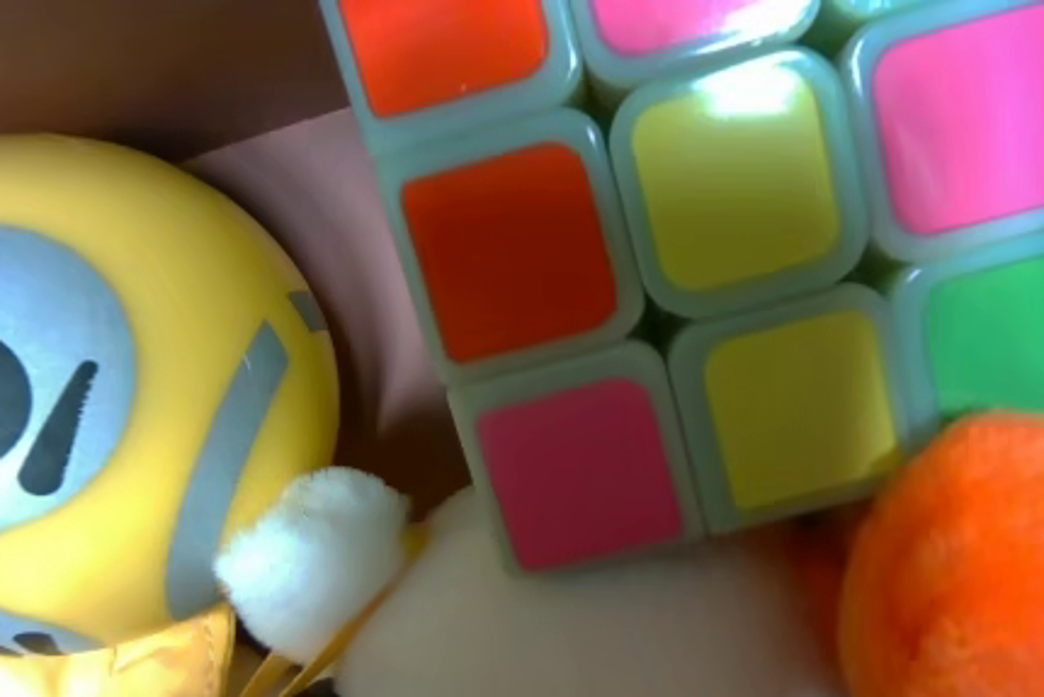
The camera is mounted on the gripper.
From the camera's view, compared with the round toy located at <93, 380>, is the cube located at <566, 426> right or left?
right
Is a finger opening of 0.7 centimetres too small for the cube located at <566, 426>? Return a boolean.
True
